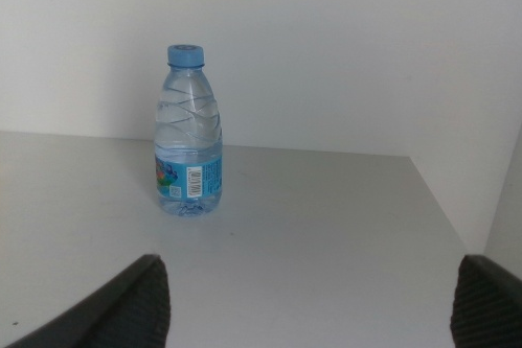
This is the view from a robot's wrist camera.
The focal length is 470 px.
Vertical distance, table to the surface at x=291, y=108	61 millimeters
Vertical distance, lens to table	262 millimeters
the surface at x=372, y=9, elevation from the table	202 millimeters
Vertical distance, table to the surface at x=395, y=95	93 millimeters
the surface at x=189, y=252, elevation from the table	0 millimeters
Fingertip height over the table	186 millimeters
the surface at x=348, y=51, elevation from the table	147 millimeters
